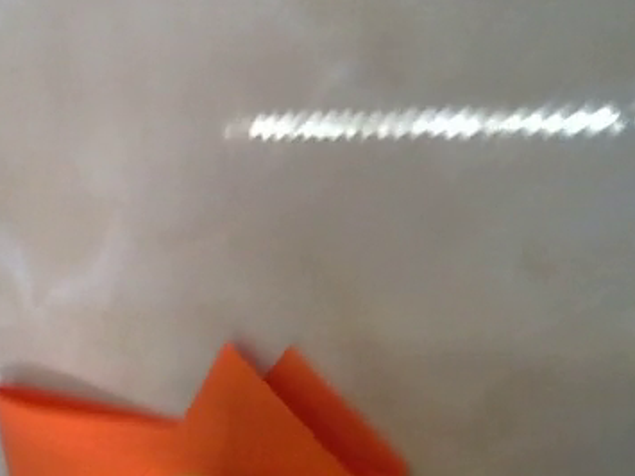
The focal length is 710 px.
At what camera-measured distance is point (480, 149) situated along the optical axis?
7.0 cm

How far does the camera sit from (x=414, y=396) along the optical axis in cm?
7.9

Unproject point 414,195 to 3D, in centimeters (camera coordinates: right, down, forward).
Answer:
(1.0, -0.4, 7.4)

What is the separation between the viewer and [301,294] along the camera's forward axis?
83mm

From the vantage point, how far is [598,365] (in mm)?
69

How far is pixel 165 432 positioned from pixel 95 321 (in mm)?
19

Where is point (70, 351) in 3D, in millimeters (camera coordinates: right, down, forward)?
(-38, 18, 106)

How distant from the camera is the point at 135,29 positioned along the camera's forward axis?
0.09 metres

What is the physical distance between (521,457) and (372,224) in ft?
0.09

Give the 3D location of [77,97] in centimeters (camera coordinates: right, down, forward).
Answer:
(-3.2, -1.9, 9.2)

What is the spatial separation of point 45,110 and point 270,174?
0.04 meters

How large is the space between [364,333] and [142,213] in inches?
1.32

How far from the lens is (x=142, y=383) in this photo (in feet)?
0.33

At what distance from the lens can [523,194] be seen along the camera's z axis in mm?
69

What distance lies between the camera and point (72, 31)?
0.09 meters

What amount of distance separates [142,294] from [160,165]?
0.062 ft

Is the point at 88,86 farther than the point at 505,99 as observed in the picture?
Yes

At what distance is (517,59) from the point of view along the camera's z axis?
2.60 inches

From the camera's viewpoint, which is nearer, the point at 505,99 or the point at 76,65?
the point at 505,99

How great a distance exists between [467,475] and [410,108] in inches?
1.57
